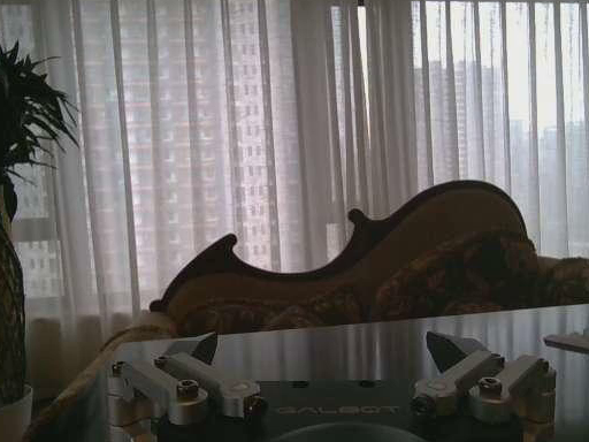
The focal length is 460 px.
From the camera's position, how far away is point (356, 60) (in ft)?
8.529

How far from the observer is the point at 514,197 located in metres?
2.711

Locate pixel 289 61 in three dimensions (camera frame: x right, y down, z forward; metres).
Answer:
(-0.028, -0.879, 2.528)

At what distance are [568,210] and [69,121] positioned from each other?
115.21 inches

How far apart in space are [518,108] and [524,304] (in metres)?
1.496

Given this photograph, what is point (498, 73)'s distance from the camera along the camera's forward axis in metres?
2.718

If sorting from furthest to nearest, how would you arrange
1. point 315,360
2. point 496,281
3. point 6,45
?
point 6,45 > point 496,281 > point 315,360

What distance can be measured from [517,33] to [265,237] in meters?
1.939

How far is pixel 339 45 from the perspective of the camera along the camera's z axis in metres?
2.577

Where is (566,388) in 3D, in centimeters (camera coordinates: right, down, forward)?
(27.0, 16.6, 43.8)

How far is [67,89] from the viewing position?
2.379m

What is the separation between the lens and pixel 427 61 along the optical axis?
266.6 cm

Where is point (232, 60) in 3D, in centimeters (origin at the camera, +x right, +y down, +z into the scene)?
(-33.3, -87.0, 248.7)

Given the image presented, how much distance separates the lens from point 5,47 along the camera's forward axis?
2307mm

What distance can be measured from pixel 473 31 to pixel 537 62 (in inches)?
17.59

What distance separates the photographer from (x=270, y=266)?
98.55 inches

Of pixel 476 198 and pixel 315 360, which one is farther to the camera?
pixel 476 198

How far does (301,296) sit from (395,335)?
46.40 inches

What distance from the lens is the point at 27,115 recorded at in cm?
182.9

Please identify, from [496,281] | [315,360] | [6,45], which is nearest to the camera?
[315,360]

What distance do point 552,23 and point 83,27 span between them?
106.10 inches

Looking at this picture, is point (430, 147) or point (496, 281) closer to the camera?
point (496, 281)
